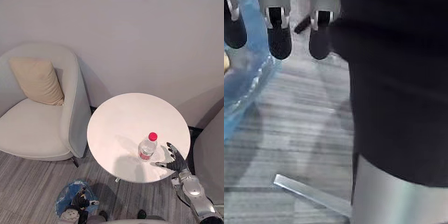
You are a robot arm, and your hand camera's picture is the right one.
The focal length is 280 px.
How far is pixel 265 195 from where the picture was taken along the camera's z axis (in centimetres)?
61.8

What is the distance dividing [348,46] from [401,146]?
0.03 m

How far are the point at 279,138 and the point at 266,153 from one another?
0.142ft

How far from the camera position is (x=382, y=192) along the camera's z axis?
0.07 m

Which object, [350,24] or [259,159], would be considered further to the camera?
[259,159]

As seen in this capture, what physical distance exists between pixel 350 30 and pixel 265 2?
107 mm

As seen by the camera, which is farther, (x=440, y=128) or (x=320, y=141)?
(x=320, y=141)

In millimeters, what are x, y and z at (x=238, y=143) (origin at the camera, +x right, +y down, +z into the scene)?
(-210, 67, 601)

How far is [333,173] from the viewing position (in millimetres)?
699

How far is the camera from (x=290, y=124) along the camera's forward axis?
0.66m

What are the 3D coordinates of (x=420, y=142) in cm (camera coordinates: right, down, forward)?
(1.9, 0.7, 6.2)

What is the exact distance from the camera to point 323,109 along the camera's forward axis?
70.5 centimetres

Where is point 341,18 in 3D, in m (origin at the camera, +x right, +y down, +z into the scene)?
(0.001, -0.023, 0.066)

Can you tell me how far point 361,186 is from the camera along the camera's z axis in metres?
0.08

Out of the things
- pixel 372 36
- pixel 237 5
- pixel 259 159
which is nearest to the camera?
pixel 372 36

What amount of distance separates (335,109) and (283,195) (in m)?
0.24

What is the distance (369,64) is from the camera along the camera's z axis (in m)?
0.06

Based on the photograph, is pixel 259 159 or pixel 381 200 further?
pixel 259 159

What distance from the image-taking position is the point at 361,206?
0.261 feet

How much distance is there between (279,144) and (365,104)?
23.46 inches

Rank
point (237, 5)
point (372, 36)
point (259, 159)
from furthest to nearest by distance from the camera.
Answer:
point (259, 159), point (237, 5), point (372, 36)

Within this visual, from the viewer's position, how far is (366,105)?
0.221 feet

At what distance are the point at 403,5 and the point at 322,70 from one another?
2.192ft
